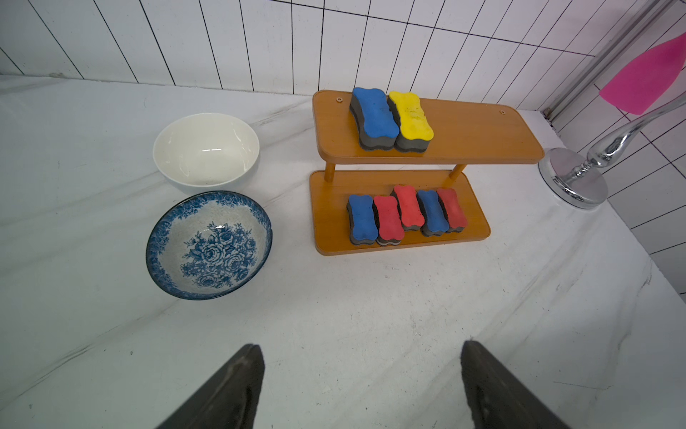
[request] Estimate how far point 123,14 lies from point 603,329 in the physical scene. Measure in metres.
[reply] approx 0.856 m
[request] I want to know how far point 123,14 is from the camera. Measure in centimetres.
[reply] 35.9 cm from the camera.
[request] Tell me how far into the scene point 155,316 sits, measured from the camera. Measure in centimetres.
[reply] Its depth is about 25.8 cm.
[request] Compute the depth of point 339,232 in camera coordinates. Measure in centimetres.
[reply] Somewhere near 34.5 cm.
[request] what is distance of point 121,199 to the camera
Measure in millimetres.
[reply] Looks like 309 mm.
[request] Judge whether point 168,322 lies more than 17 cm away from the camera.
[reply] Yes.
